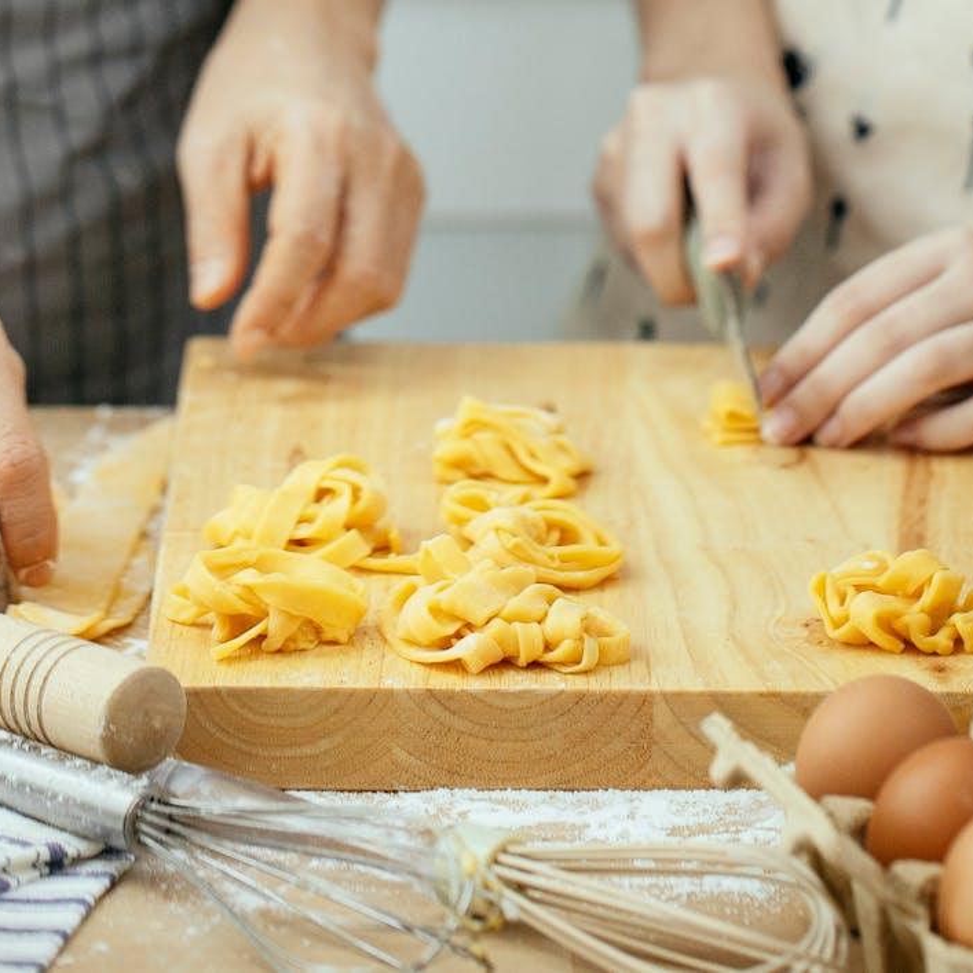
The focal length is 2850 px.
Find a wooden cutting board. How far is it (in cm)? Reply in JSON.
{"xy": [670, 574], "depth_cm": 96.9}
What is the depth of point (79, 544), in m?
1.015
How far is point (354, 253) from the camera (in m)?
1.123
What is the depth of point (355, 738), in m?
0.885
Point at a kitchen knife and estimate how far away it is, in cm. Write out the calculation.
Position in the image: (723, 308)
Opposite edges: (688, 225), (760, 420)
Span in pixels = √((760 − 688)² + (420 − 225)²) = 208 px
True span ≈ 8.2 cm
Distance = focal length × true span ÷ span in pixels = 2850 × 8.2 ÷ 208 = 112.4 cm
